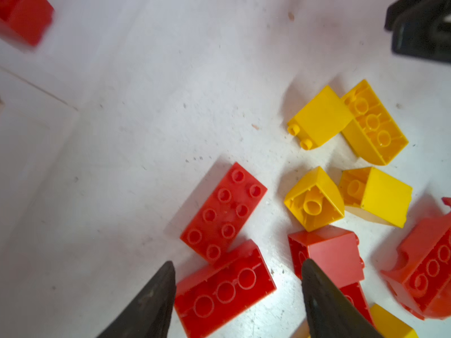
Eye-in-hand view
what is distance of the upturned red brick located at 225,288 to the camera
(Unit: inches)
approximately 5.1 in
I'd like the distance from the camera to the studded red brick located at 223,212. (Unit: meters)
approximately 0.136 m
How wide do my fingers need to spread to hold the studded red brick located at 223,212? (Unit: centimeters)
approximately 3.1 cm
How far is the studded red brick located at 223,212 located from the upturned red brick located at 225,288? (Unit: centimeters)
approximately 4.8 cm
